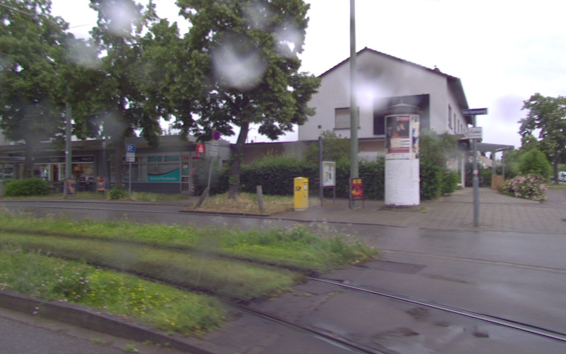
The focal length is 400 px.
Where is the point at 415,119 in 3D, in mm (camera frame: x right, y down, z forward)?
(5297, -2225, 15357)

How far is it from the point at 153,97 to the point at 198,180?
24.2ft

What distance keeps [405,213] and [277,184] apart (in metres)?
9.69

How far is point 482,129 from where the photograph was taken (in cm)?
1164

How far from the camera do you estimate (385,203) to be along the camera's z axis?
1686 cm

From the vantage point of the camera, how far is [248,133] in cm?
1939

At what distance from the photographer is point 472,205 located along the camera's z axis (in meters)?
17.1

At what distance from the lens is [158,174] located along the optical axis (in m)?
29.5

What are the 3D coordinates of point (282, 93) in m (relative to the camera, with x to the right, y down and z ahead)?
(-0.01, -3.63, 17.57)

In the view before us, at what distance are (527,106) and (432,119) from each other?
1569 inches

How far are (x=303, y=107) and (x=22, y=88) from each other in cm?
1650

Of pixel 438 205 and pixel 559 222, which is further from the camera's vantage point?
pixel 438 205

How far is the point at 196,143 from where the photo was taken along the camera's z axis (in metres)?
26.7

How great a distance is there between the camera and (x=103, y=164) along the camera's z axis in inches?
1070

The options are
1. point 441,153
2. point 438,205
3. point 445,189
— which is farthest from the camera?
point 445,189

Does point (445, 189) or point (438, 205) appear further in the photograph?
point (445, 189)

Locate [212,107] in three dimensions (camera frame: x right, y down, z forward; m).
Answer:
(-3.59, -3.46, 20.63)

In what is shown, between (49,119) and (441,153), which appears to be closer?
(441,153)

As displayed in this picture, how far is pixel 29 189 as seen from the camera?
26574 mm

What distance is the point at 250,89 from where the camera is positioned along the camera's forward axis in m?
17.6

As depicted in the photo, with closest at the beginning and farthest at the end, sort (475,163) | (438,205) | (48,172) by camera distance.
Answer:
(438,205)
(475,163)
(48,172)

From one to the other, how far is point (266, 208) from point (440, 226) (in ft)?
24.1

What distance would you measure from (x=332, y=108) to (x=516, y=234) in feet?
59.0
